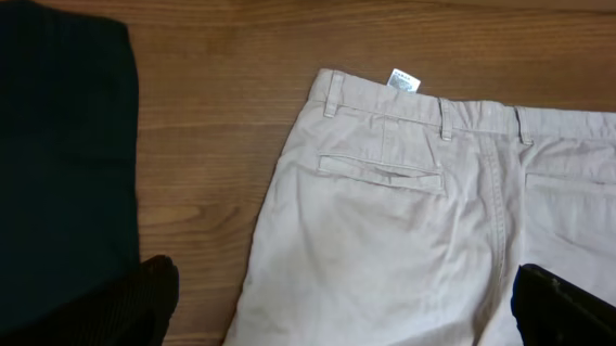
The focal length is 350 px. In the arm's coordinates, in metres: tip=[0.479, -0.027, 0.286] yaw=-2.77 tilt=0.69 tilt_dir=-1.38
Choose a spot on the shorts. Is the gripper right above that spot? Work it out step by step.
Shorts: at (435, 192)
Spot straight below the gripper: (304, 242)
Gap right in the picture ≈ 0.148 m
Gap up in the picture ≈ 0.058 m
Picture right, in the arm's axes = (cos(yaw), sin(yaw)) = (cos(-2.77), sin(-2.77)) = (-0.932, -0.363)
Picture up, in the arm's axes = (-sin(yaw), cos(yaw)) = (0.363, -0.932)
Move = gap right × picture right + gap up × picture up = 0.148 × (-0.932, -0.363) + 0.058 × (0.363, -0.932) = (-0.117, -0.108) m
Target = tip + move = (0.479, -0.027) + (-0.117, -0.108) = (0.362, -0.135) m
Length of the move = √((-0.117)² + (-0.108)²) = 0.159 m
Lined up (within 0.02 m)? 0.159 ≥ 0.02, so no
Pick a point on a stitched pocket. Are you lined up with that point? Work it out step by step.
Stitched pocket: at (384, 174)
Spot straight below the gripper: (304, 242)
Gap right in the picture ≈ 0.087 m
Gap up in the picture ≈ 0.078 m
Picture right, in the arm's axes = (cos(yaw), sin(yaw)) = (cos(-2.77), sin(-2.77)) = (-0.932, -0.363)
Picture up, in the arm's axes = (-sin(yaw), cos(yaw)) = (0.363, -0.932)
Move = gap right × picture right + gap up × picture up = 0.087 × (-0.932, -0.363) + 0.078 × (0.363, -0.932) = (-0.053, -0.104) m
Target = tip + move = (0.479, -0.027) + (-0.053, -0.104) = (0.426, -0.131) m
Length of the move = √((-0.053)² + (-0.104)²) = 0.117 m
Lined up (within 0.02 m)? 0.117 ≥ 0.02, so no
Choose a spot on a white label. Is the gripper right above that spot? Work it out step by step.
White label: at (401, 80)
Spot straight below the gripper: (304, 242)
Gap right in the picture ≈ 0.110 m
Gap up in the picture ≈ 0.193 m
Picture right, in the arm's axes = (cos(yaw), sin(yaw)) = (cos(-2.77), sin(-2.77)) = (-0.932, -0.363)
Picture up, in the arm's axes = (-sin(yaw), cos(yaw)) = (0.363, -0.932)
Move = gap right × picture right + gap up × picture up = 0.110 × (-0.932, -0.363) + 0.193 × (0.363, -0.932) = (-0.032, -0.220) m
Target = tip + move = (0.479, -0.027) + (-0.032, -0.220) = (0.447, -0.247) m
Length of the move = √((-0.032)² + (-0.220)²) = 0.222 m
Lined up (within 0.02 m)? 0.222 ≥ 0.02, so no
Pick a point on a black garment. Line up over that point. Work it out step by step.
Black garment: at (68, 75)
Spot straight below the gripper: (304, 242)
Gap right in the picture ≈ -0.252 m
Gap up in the picture ≈ 0.166 m
Picture right, in the arm's axes = (cos(yaw), sin(yaw)) = (cos(-2.77), sin(-2.77)) = (-0.932, -0.363)
Picture up, in the arm's axes = (-sin(yaw), cos(yaw)) = (0.363, -0.932)
Move = gap right × picture right + gap up × picture up = -0.252 × (-0.932, -0.363) + 0.166 × (0.363, -0.932) = (0.295, -0.063) m
Target = tip + move = (0.479, -0.027) + (0.295, -0.063) = (0.774, -0.090) m
Length of the move = √(0.295² + (-0.063)²) = 0.302 m
Lined up to begin with (within 0.02 m)? 0.302 ≥ 0.02, so no
